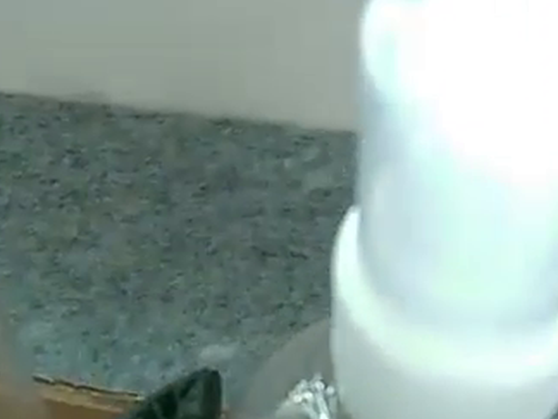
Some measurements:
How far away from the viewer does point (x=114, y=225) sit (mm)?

I'd say 262 mm.

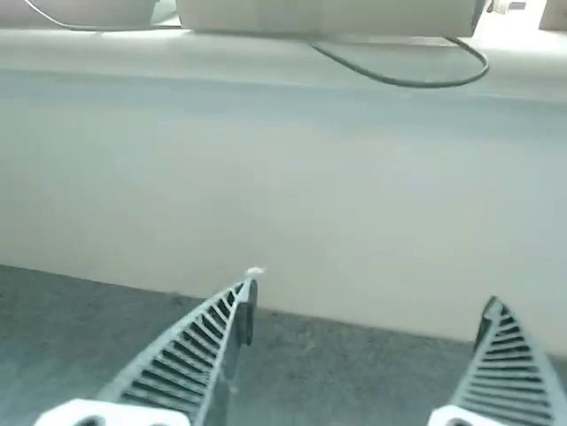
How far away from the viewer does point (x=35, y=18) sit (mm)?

I'd say 307 mm.

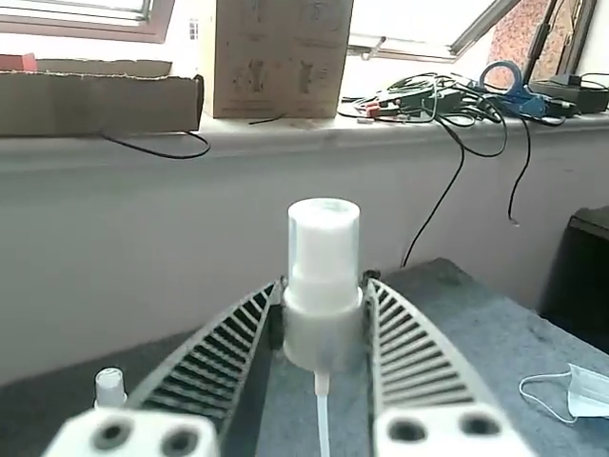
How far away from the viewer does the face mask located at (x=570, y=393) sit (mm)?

I'd say 514 mm.

